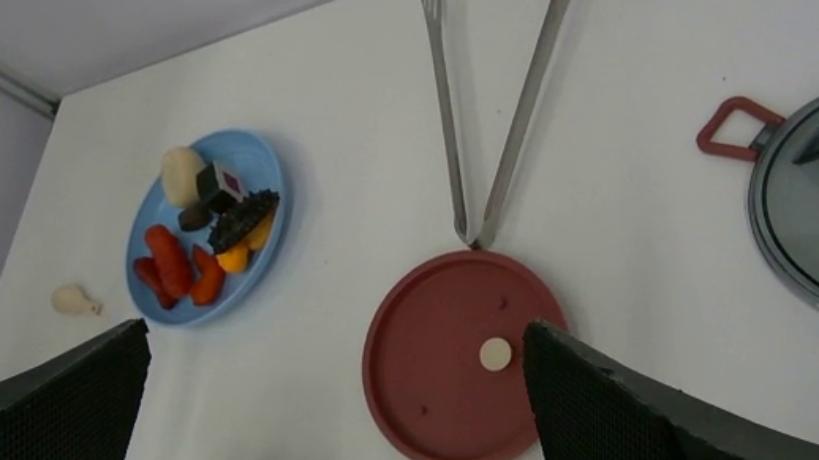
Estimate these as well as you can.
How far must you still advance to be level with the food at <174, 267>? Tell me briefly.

Around 27.1 centimetres to go.

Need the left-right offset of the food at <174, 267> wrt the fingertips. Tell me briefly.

Best guess: 15.5 centimetres left.

